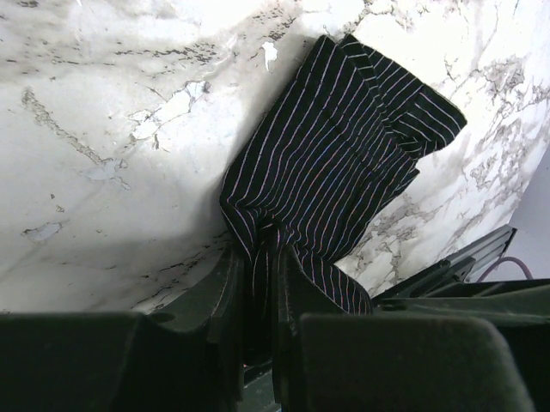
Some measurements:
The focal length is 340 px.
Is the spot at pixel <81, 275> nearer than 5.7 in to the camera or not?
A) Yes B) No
A
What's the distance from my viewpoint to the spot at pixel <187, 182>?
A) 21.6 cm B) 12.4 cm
B
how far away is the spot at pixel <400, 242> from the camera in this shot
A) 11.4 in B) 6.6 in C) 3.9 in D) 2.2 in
A
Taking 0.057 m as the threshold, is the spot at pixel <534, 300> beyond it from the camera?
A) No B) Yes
B
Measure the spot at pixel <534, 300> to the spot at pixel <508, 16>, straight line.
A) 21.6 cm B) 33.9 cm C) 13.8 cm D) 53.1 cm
A
